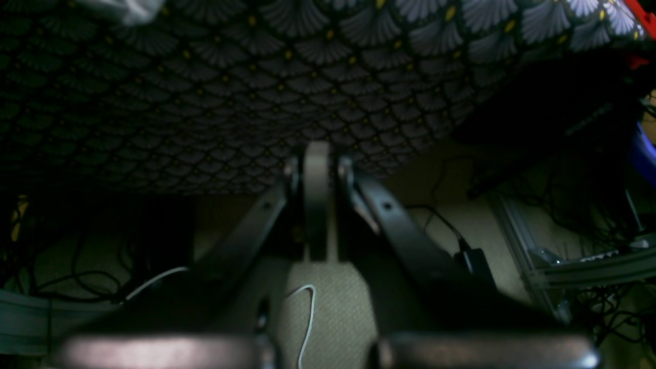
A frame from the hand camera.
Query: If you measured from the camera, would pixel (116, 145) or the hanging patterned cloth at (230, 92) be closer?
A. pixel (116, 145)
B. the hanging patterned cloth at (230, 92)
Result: B.
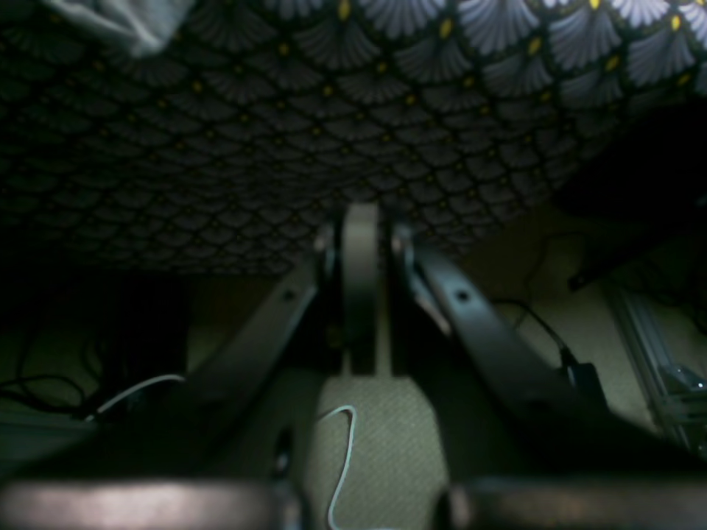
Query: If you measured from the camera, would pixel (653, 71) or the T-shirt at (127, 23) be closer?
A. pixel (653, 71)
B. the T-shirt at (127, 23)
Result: B.
